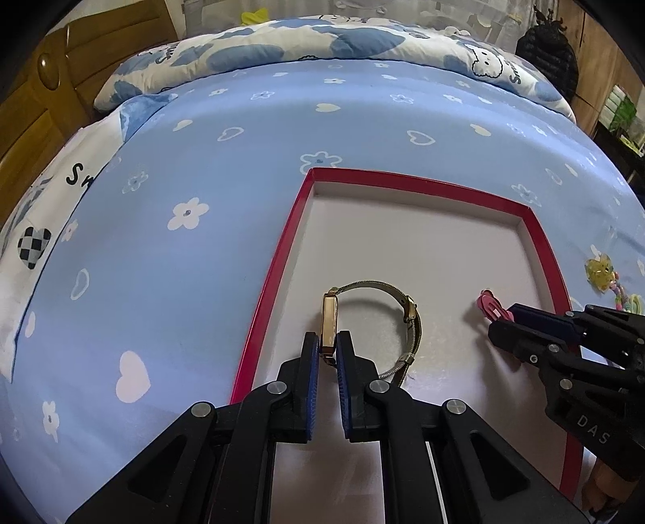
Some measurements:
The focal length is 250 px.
Input: What depth does the camera see the point at (x=467, y=129) at in cm? Answer in JSON.
Output: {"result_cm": 28.7}
Input: What's the as-the-crow-flies distance from the point at (x=368, y=456) to the point at (x=140, y=268) in cm? Answer in JSON.
Output: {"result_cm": 22.0}
Input: What distance separates the point at (x=136, y=177) from the point at (x=490, y=273) in cm? Answer in JSON.
Output: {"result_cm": 42.0}
Input: Based on this photo, what's the distance between the point at (x=263, y=111) and the point at (x=148, y=219) in cm? Answer in JSON.
Output: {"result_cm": 23.4}
Input: Can you see whether the point at (x=368, y=456) or the point at (x=263, y=111) is farther from the camera? Answer in JSON.
Output: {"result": "point at (x=263, y=111)"}
